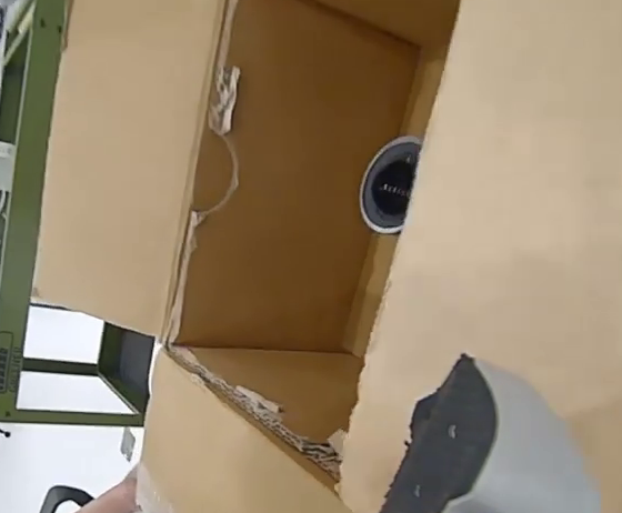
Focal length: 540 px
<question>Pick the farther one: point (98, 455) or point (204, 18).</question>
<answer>point (98, 455)</answer>
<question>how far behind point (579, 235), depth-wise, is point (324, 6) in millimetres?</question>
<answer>213</answer>
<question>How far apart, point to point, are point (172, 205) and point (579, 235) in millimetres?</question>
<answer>239</answer>
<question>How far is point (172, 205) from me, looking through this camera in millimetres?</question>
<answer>334</answer>
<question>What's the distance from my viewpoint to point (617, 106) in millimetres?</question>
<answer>153</answer>
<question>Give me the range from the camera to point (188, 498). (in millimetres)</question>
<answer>283</answer>
